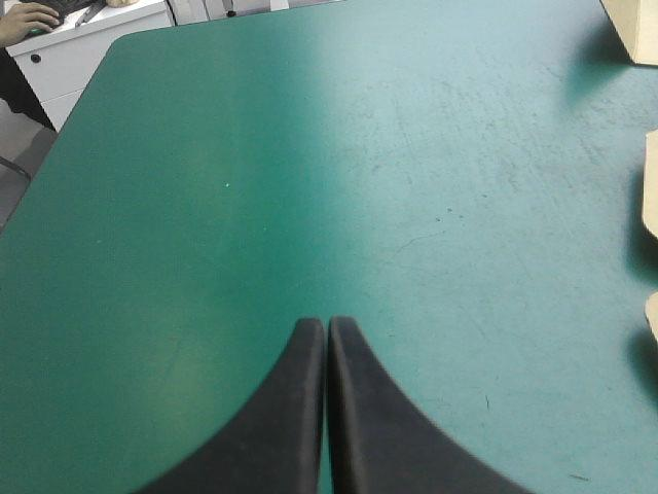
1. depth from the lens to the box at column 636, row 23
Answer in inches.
It's 19 in away.
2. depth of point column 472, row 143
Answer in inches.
It's 17 in away.
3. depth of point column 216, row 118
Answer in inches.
It's 20 in away.
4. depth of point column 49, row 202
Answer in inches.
It's 18 in away.
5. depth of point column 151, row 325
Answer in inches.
It's 13 in away.
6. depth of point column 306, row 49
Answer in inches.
It's 24 in away.
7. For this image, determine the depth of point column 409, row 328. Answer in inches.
About 12 in from the camera.
